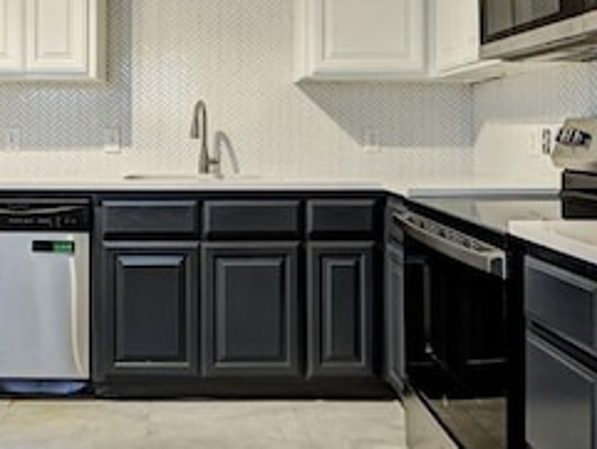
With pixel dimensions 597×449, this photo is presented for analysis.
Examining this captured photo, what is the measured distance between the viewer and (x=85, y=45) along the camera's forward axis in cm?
367

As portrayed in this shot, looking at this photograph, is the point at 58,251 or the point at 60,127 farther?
the point at 60,127

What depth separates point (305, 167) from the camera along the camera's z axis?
4223 mm

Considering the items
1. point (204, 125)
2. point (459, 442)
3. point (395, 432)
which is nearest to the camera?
point (459, 442)

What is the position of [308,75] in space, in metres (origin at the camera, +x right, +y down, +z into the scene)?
(0.04, -0.69, 3.88)

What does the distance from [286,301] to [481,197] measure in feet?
3.11

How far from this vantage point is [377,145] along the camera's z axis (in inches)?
167

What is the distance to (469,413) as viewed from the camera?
7.87ft

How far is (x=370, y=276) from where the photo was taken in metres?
3.54

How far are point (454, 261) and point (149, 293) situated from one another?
150cm

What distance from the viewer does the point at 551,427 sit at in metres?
1.93

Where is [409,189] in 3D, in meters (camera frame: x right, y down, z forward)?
(0.40, -0.13, 3.14)

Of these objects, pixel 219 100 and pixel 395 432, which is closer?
pixel 395 432

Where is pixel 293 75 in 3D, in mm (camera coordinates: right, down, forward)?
(-30, -738, 4137)

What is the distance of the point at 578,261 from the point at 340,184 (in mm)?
1812

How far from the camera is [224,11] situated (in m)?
4.09

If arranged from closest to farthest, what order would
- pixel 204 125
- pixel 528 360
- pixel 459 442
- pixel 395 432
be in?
pixel 528 360 < pixel 459 442 < pixel 395 432 < pixel 204 125

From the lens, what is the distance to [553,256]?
1.88 metres

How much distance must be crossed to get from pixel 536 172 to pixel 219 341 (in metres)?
1.45

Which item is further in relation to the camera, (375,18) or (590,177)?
(375,18)

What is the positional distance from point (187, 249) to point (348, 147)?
1149mm

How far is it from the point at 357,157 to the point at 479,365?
2.07m

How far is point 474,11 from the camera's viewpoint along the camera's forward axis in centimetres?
326
